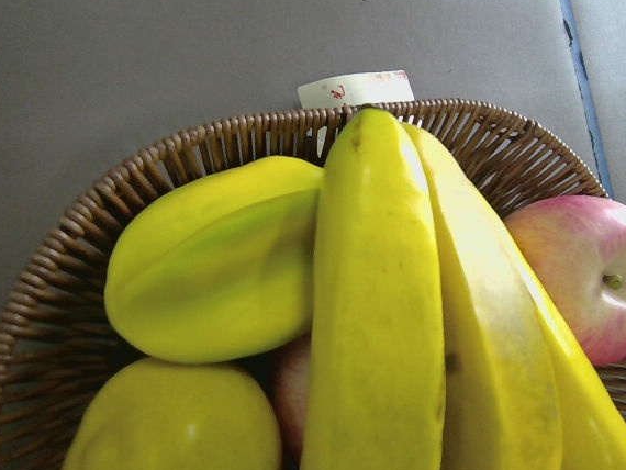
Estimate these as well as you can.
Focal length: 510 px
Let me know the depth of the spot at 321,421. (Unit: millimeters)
Approx. 139 millimeters
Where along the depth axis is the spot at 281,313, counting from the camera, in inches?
Approx. 6.8 inches
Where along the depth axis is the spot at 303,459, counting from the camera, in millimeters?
Approx. 144 millimeters
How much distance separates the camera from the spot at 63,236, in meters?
Approx. 0.172 meters
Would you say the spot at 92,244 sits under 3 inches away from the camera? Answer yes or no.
No
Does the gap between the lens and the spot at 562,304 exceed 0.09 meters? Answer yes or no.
Yes
